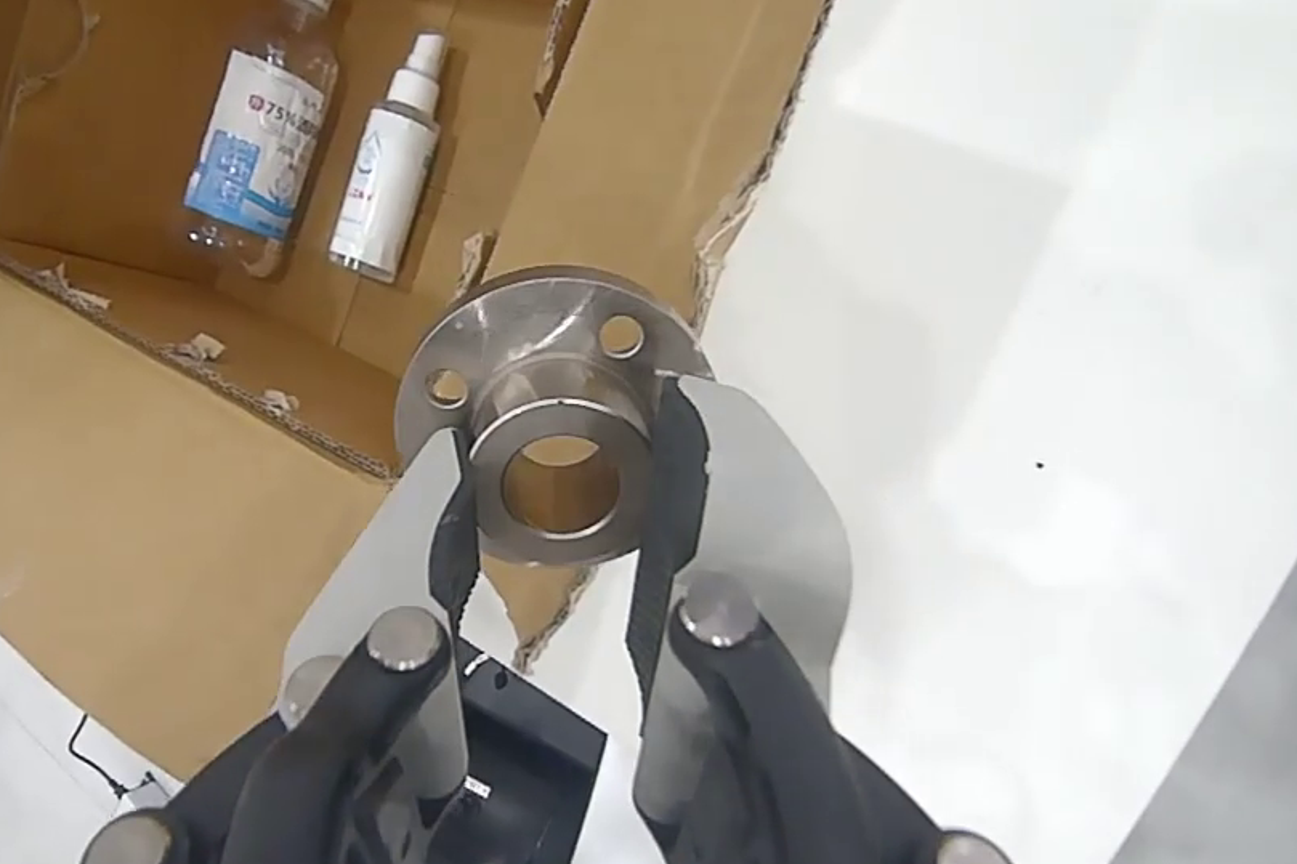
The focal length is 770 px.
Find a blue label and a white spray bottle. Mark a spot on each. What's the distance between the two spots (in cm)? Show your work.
Blue label: pixel (257, 127), depth ≈ 43.0 cm
White spray bottle: pixel (393, 161), depth ≈ 41.9 cm
Gap in the image plane ≈ 8.3 cm
Depth gap = 43.0 − 41.9 = 1.1 cm
Straight-line distance = √(gap in the image plane² + depth gap²) = √(8.3² + 1.1²) = 8.4 cm
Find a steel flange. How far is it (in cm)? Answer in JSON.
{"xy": [545, 404], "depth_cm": 12.4}
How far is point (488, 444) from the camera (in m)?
0.127
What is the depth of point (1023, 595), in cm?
32.3
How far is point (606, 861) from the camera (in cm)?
40.9
